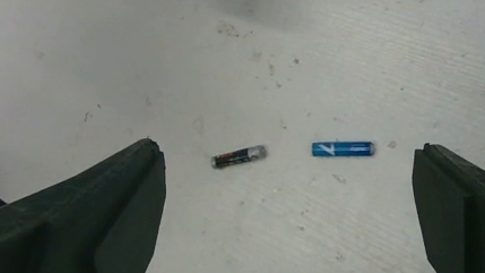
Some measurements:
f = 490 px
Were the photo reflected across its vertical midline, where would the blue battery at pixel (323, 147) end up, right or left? left
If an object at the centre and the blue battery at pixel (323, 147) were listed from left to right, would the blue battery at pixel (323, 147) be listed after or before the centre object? after
